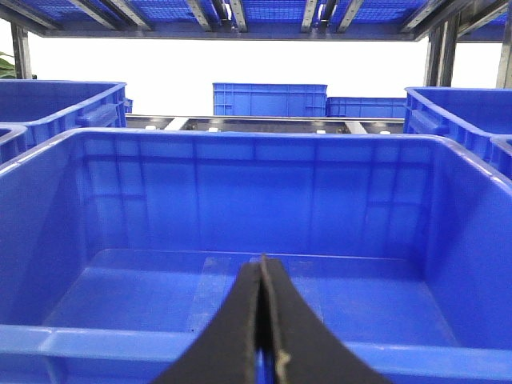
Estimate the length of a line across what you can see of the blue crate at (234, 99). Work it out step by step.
Physical size: about 42.7 cm
Edges: (213, 99), (325, 100)
Size in pixels = sqrt((325 - 213)^2 + (100 - 99)^2) = 112 px
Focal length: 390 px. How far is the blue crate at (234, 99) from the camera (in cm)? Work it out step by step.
Depth = focal length * physical size / size in pixels = 390 * 42.7 / 112 = 148.7 cm
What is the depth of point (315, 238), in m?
0.494
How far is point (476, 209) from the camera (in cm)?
35.7
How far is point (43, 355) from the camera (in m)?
0.171
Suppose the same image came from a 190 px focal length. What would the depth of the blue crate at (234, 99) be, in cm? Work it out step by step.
Depth = focal length * physical size / size in pixels = 190 * 42.7 / 112 = 72.4 cm
